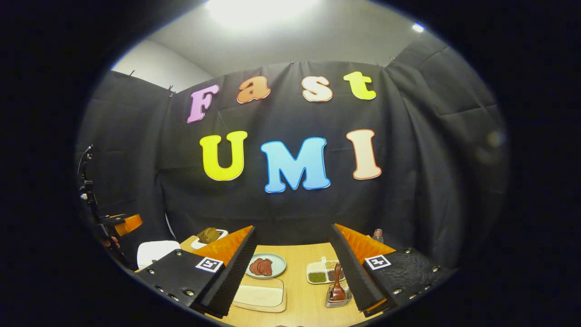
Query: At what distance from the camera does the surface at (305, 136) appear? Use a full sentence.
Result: The z-distance from the camera to the surface at (305, 136) is 76.3 centimetres.
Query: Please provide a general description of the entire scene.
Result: A fisheye view shows a pair of gripper jaws extending over a light wooden table that holds several dishes and containers. Behind the table hangs a black curtain decorated with large colourful letters spelling "Fast UMI". Bright lights are visible on the ceiling above.
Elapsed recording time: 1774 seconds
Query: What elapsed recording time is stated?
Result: 1774 seconds
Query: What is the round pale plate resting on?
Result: The round pale plate is resting on the wooden table.
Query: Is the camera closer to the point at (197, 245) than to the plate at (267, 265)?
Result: Yes.
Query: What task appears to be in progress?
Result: Apparently handling or preparing food
